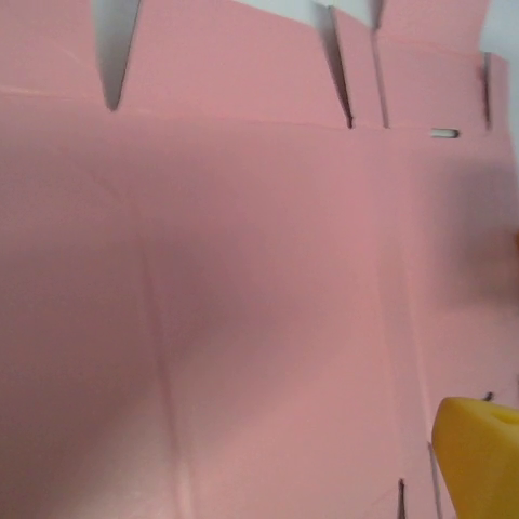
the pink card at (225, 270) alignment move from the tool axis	Left 0.001 m and up 0.009 m
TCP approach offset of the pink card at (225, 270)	0.052 m
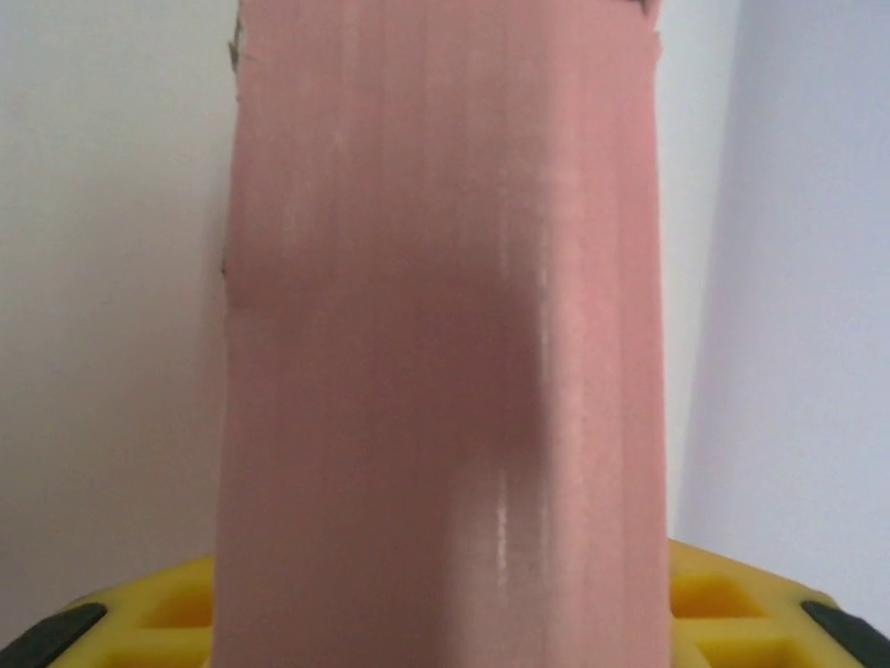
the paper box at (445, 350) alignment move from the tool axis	Left 0.001 m and up 0.051 m
